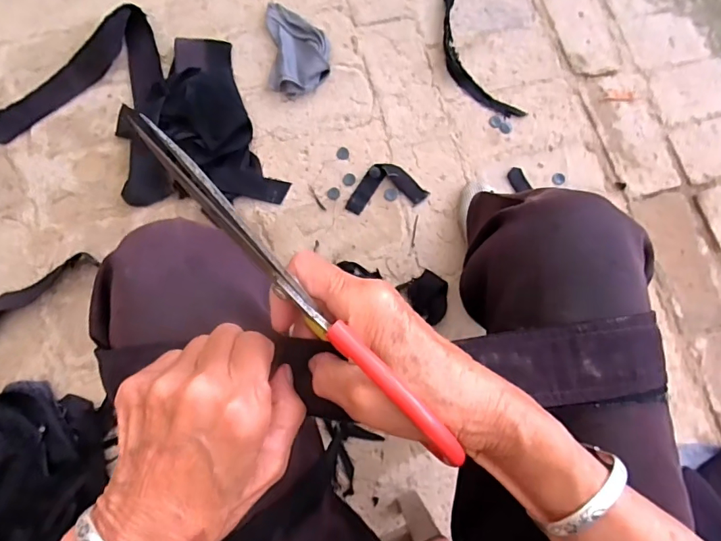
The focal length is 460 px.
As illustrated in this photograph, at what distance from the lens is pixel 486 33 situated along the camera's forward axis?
2.840 ft

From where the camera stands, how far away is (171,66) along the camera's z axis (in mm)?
828

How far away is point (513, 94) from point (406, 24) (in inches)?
9.30

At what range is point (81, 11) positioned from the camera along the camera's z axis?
2.823 ft

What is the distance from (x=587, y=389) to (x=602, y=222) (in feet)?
0.349

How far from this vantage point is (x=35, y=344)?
0.722m

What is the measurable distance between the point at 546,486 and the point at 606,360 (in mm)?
94

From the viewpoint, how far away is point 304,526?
31.1 centimetres

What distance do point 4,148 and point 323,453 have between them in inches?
31.30

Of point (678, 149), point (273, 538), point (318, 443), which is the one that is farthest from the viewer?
point (678, 149)

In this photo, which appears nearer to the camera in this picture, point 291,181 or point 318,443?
point 318,443

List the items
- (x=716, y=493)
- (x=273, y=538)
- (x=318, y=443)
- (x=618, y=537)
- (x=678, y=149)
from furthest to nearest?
(x=678, y=149) > (x=716, y=493) > (x=318, y=443) > (x=273, y=538) > (x=618, y=537)

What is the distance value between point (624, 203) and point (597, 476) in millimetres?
701

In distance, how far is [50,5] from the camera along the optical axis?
85.9cm

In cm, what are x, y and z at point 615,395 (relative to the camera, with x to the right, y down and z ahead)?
(15.5, 7.6, 28.4)

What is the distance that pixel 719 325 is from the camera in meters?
0.757

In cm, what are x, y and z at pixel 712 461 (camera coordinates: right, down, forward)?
(52.1, 28.2, 68.9)

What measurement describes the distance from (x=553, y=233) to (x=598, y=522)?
0.547 ft

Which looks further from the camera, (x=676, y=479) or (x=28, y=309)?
(x=28, y=309)

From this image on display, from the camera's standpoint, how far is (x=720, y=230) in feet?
2.578

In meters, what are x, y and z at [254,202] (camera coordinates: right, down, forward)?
(-0.178, -0.115, 0.783)

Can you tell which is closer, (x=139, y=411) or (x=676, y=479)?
(x=139, y=411)

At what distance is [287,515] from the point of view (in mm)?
307
